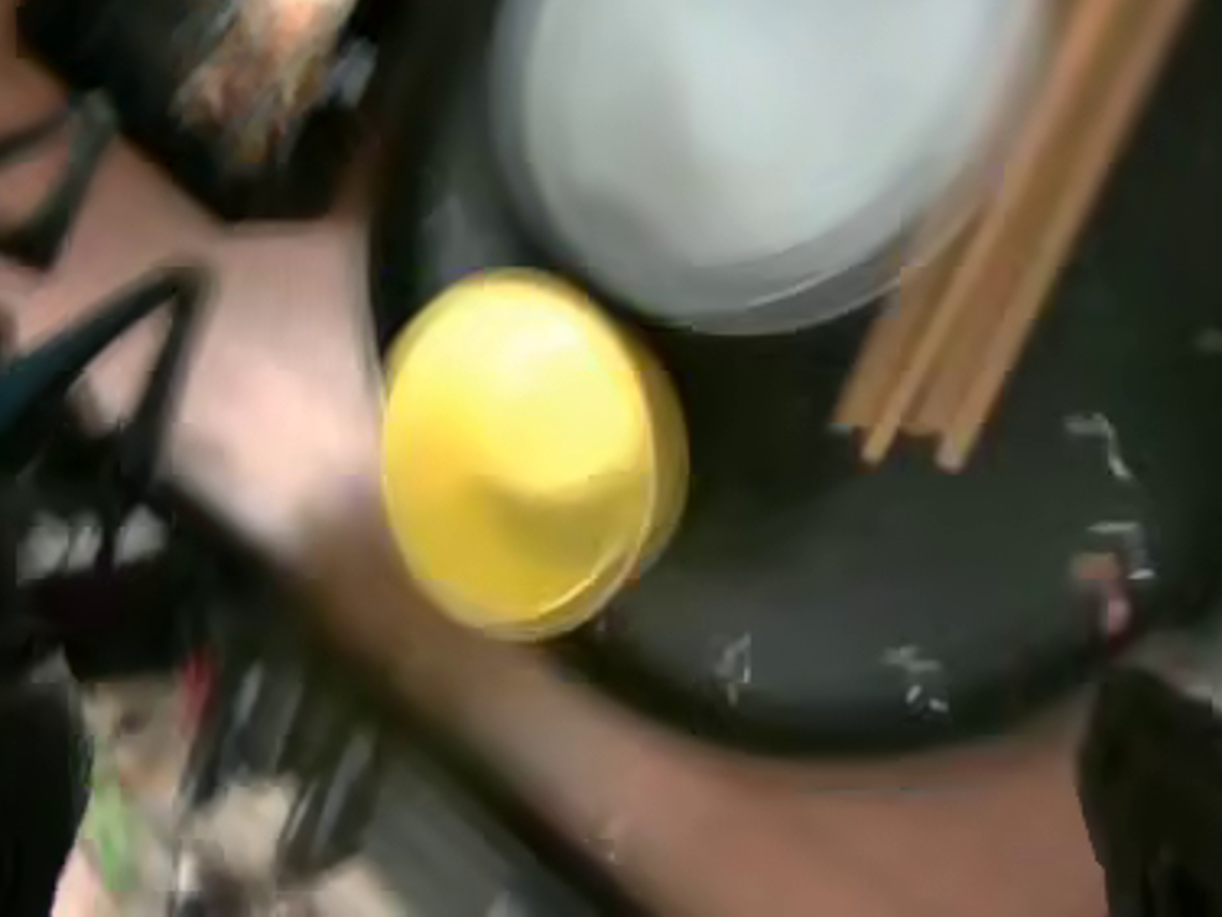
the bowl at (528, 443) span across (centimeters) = 12
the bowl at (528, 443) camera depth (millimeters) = 420
